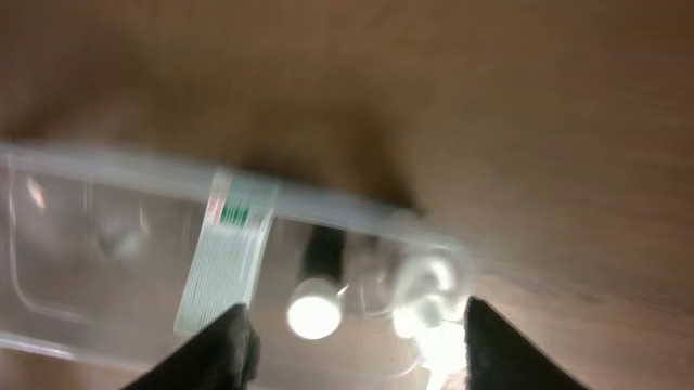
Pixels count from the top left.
How much approach distance remains between the fingertips and the container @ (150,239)?
A) 0.10 metres B) 0.14 metres C) 0.20 metres D) 0.07 metres
C)

How far across, left or right, is the container from the jaws?
A) right 0.18 metres B) left 0.18 metres
B)

